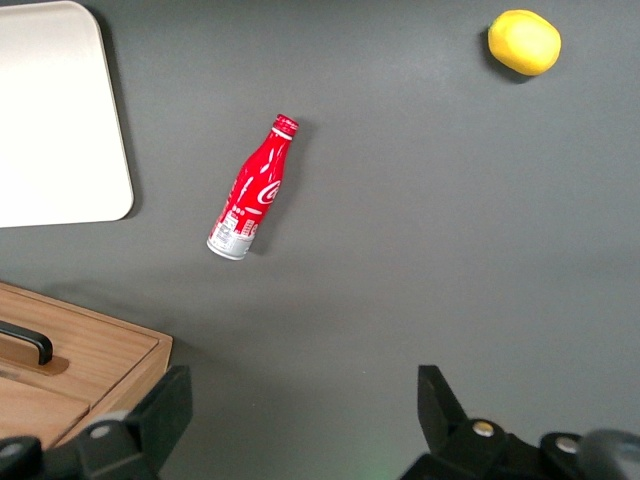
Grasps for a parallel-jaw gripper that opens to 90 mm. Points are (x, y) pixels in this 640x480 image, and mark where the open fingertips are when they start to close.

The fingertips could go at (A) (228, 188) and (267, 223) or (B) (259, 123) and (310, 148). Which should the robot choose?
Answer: A

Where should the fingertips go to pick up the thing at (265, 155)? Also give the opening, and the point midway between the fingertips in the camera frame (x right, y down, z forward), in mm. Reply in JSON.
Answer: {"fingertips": [[232, 174], [282, 202]], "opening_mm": 73, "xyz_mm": [-85, -66, 488]}

